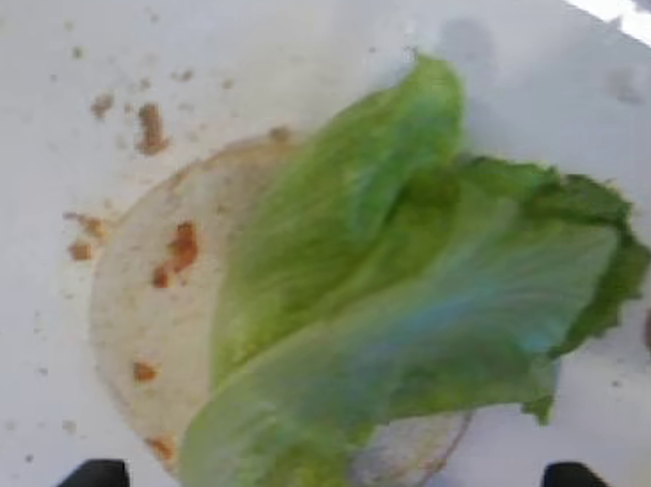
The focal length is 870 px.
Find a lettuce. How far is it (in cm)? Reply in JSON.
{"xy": [413, 279], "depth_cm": 16.3}
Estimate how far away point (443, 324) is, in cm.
16.9
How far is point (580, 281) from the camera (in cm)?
17.5
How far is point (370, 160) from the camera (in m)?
0.166
